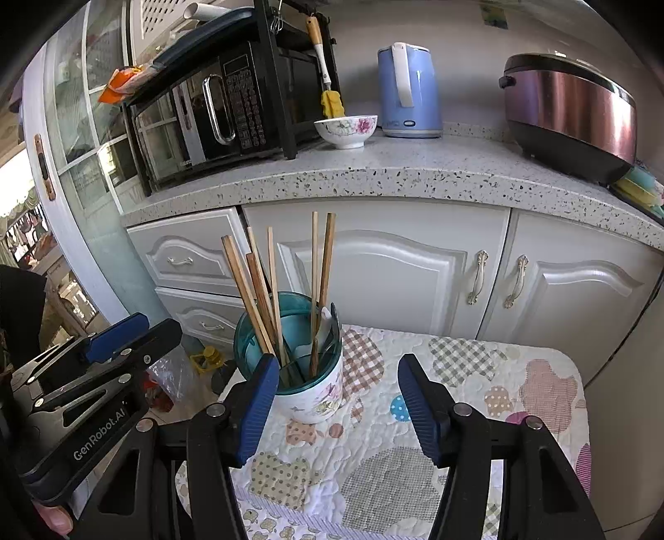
**Question:** which of pixel (485,384) and pixel (350,283) does the camera see from farther away
A: pixel (350,283) B: pixel (485,384)
**Answer:** A

**Question:** which of pixel (474,176) and pixel (530,313) does the camera see from farther away
A: pixel (530,313) B: pixel (474,176)
**Answer:** A

**Question:** Looking at this photo, what's the depth of pixel (430,432)?
A: 12.9 cm B: 7.3 cm
**Answer:** B

**Question:** distance camera pixel (268,321)
A: 14.7 cm B: 30.1 cm C: 7.2 cm
**Answer:** B

**Question:** Is pixel (337,492) at less than 11 cm from the camera?
A: Yes B: No
**Answer:** B

